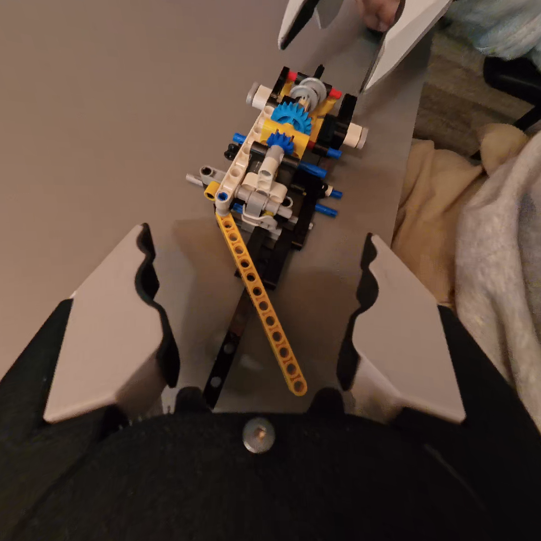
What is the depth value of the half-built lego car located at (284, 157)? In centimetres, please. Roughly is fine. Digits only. 13
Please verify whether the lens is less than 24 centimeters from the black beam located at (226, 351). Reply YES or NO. YES
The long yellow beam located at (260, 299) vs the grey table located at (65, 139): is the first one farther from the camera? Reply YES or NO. NO
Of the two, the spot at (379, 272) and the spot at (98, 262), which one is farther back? spot at (98, 262)
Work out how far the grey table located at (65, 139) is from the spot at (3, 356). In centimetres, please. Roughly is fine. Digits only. 13
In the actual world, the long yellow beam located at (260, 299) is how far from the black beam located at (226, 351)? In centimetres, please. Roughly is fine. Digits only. 3
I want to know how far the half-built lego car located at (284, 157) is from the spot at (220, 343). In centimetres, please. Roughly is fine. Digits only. 10
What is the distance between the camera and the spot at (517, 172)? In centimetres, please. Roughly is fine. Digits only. 18
